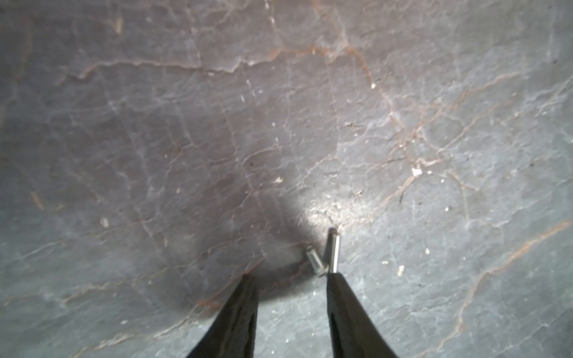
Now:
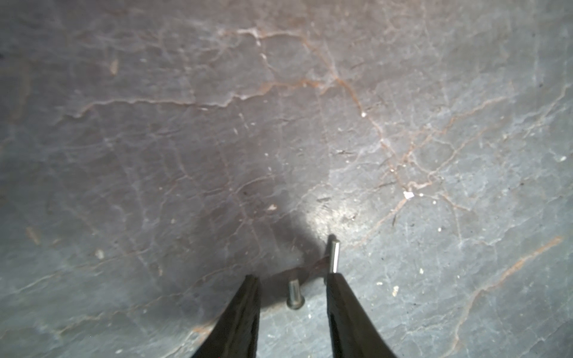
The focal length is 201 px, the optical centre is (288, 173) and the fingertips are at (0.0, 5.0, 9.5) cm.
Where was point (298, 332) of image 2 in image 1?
[303, 309]
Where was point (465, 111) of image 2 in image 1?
[476, 86]
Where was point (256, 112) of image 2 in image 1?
[263, 80]
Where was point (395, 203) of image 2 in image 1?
[403, 179]
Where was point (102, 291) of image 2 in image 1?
[107, 260]
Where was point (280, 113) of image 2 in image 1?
[288, 81]
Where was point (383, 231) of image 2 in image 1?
[390, 209]
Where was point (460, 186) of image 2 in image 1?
[468, 165]
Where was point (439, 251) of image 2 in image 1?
[446, 231]
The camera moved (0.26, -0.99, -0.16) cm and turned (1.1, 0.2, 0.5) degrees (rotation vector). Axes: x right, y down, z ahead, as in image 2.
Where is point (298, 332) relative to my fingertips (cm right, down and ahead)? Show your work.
Match in image 1: (303, 309)
Lens distortion: small
Without the rotation = (303, 309) rotated by (-1.1, -0.2, -0.5) degrees = (304, 315)
Disparity in y = 315 - 332 = -17 px
Pixels from centre = 315 - 173 = 142 px
Depth = (focal length × move down - pixels from centre × move ahead) / disparity = (201 × (-0.99) - 142 × (-0.16)) / (-17) = (-198.99 - (-22.72)) / (-17) = -176.27 / (-17) = 10.4 cm
Right of the camera ≈ 0.5 cm
Down from the camera ≈ 7.7 cm
From the fingertips = (right, down, depth) - fingertips = (0.5, 7.7, 10.4) - (0.0, 5.0, 9.5) = (0.5, 2.7, 0.9) cm
Is that point where the fingertips would close? no
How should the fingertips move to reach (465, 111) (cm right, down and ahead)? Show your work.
Match in image 1: (476, 86)
Lens distortion: small
Without the rotation = (476, 86) rotated by (-1.1, -0.2, -0.5) degrees = (472, 89)
Disparity in y = 89 - 111 = -22 px
Pixels from centre = 89 - 173 = -84 px
Depth = (focal length × move down - pixels from centre × move ahead) / disparity = (201 × (-0.99) - (-84) × (-0.16)) / (-22) = (-198.99 - 13.44) / (-22) = -212.43 / (-22) = 9.7 cm
Right of the camera ≈ 8.6 cm
Down from the camera ≈ -2.8 cm
From the fingertips = (right, down, depth) - fingertips = (8.6, -2.8, 9.7) - (0.0, 5.0, 9.5) = (8.6, -7.8, 0.2) cm
Is that point where the fingertips would close? no
